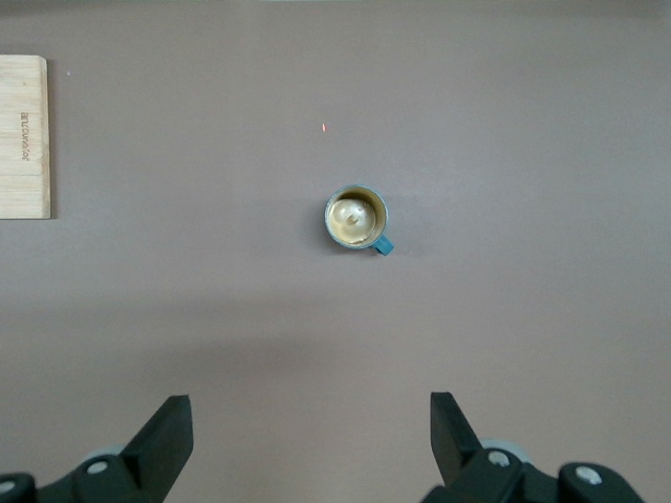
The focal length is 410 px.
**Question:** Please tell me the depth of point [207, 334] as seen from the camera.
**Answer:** It's roughly 62.7 centimeters from the lens.

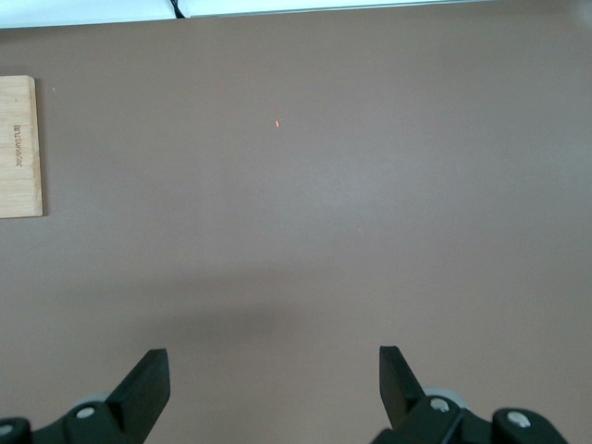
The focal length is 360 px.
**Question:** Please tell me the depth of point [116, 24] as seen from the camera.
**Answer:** It's roughly 61.9 centimeters from the lens.

